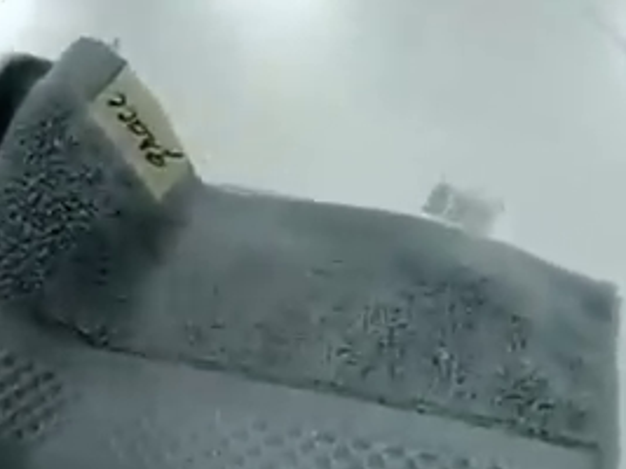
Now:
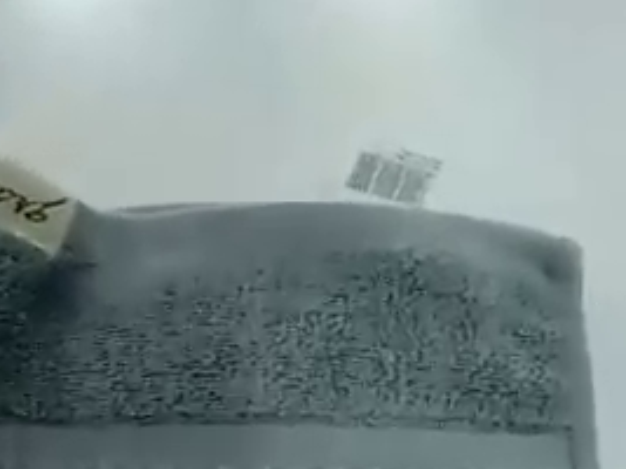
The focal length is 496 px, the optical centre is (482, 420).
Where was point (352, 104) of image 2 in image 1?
[360, 110]
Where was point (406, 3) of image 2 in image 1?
[376, 28]
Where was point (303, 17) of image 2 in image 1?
[290, 43]
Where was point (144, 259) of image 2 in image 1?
[232, 218]
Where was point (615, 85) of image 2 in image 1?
[563, 84]
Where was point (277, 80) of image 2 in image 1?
[287, 94]
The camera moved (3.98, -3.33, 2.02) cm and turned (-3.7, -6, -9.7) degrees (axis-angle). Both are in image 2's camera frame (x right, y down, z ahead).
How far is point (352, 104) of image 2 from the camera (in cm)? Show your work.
In image 1: (360, 110)
Lens distortion: too large to triangulate
Depth ~ 15.8 cm
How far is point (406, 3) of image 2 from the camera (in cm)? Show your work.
In image 1: (376, 28)
Lens distortion: too large to triangulate
Depth ~ 18.5 cm
